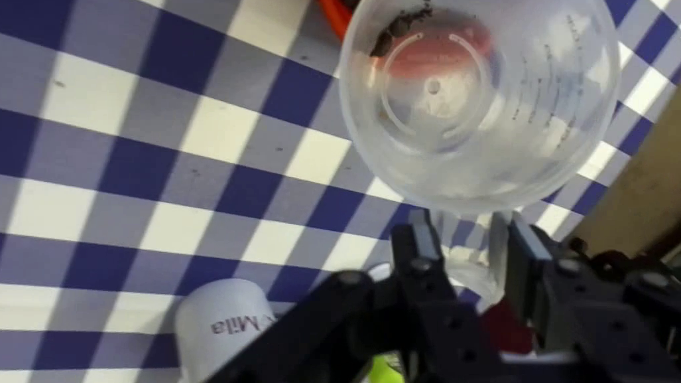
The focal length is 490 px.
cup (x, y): column 546, row 123
